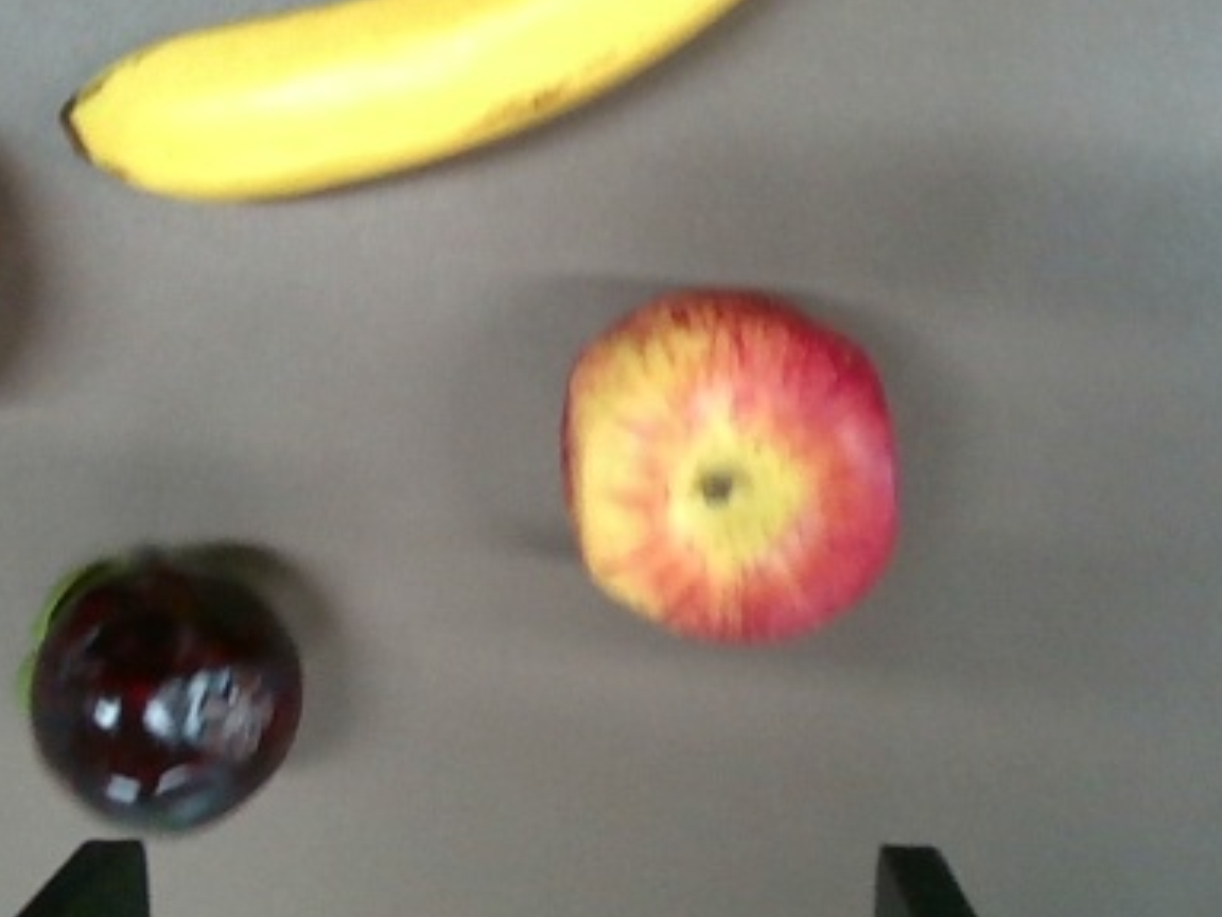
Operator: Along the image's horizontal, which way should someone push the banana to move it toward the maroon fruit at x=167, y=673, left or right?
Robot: Left
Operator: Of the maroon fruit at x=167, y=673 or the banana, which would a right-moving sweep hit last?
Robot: The banana
